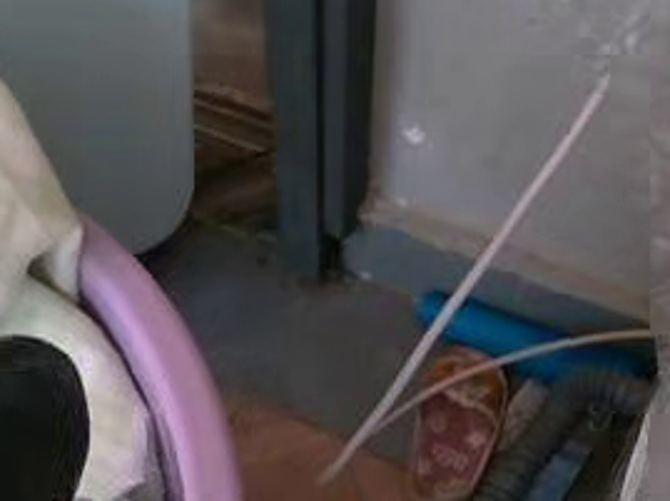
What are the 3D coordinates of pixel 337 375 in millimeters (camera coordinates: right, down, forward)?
(2, 119, 947)

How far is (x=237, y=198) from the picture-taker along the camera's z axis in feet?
3.614

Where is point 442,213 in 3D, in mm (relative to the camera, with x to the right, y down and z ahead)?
(100, -34, 951)

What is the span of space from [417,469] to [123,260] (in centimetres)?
65.5

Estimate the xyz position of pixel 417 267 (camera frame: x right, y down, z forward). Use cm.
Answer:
(7.9, 1.8, 97.3)

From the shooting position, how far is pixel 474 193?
91.9 centimetres

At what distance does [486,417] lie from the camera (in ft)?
2.907

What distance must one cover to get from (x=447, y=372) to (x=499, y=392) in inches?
2.28

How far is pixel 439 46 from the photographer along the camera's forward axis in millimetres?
842

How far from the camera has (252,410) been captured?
930mm

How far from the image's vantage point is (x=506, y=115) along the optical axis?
2.800 ft

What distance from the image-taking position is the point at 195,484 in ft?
0.844

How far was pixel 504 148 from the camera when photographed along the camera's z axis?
0.872 m

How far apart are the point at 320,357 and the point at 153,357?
699 mm

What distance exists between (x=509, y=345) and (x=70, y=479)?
841 mm

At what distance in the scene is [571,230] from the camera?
2.934 feet
